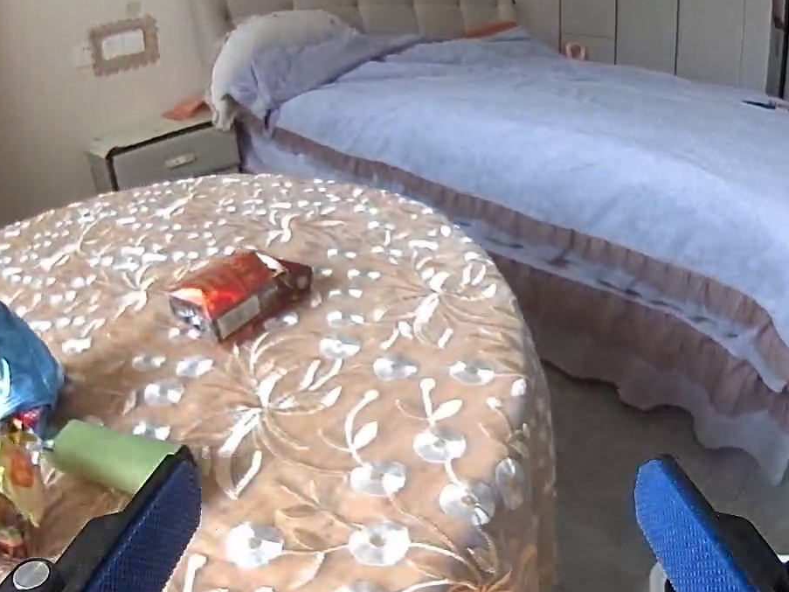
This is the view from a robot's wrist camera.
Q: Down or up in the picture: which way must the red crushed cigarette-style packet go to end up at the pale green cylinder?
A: Down.
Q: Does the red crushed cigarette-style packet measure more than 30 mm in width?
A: Yes.
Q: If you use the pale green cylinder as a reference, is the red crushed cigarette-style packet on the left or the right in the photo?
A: Right.
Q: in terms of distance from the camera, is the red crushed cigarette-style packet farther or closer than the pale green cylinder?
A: Farther.
